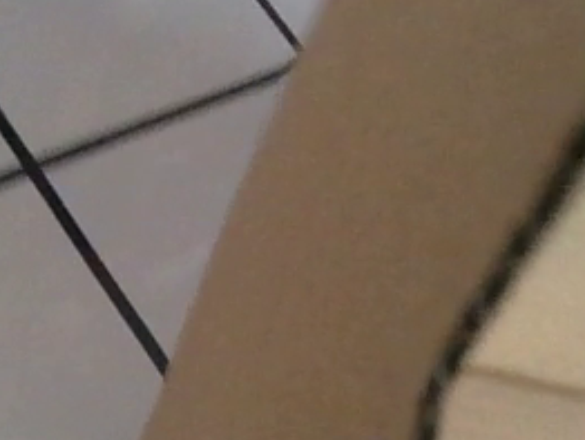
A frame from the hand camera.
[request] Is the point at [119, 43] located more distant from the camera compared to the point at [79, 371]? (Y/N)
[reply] Y
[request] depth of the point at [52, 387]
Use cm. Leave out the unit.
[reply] 18
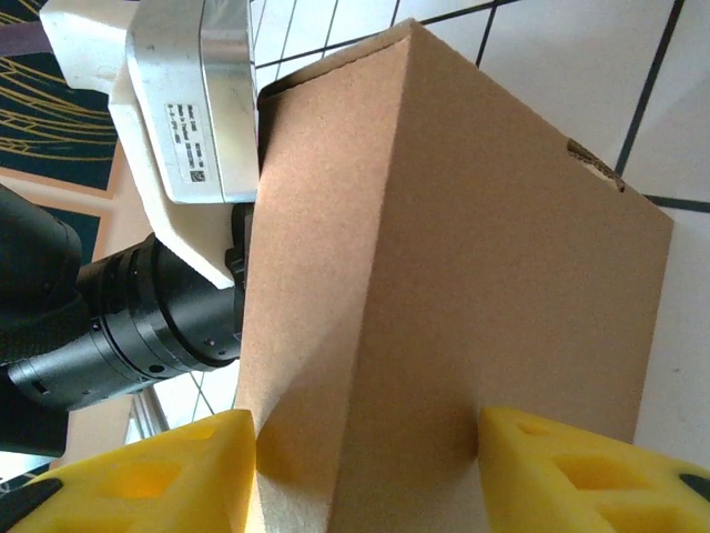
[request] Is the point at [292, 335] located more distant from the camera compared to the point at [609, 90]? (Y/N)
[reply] N
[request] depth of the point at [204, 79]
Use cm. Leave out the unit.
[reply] 9
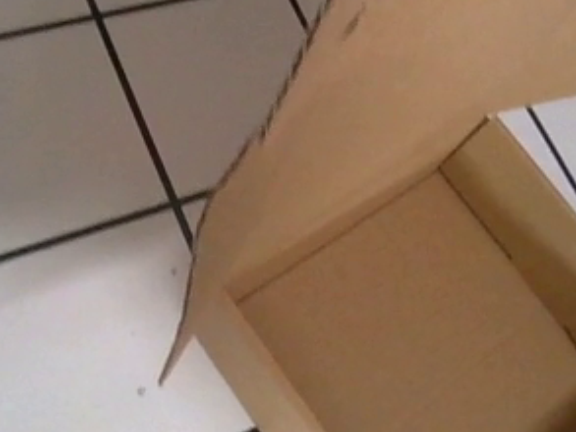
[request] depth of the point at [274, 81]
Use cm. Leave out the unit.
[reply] 37
